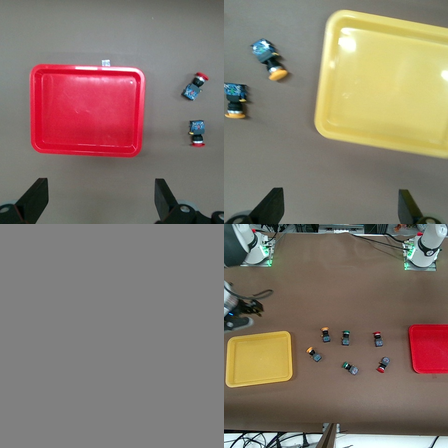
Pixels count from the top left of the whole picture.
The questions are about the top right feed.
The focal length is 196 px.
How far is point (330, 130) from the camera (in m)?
0.444
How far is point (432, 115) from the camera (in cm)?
44.8
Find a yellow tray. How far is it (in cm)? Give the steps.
Location: (403, 83)
Edges: (389, 148), (412, 22)
Size in pixels = sqrt((412 - 389)**2 + (148 - 22)**2) = 128 px
Physical size ~ 26.9 cm
Distance = focal length * physical size / size in pixels = 196 * 26.9 / 128 = 41.2 cm
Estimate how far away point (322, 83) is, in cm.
41.4
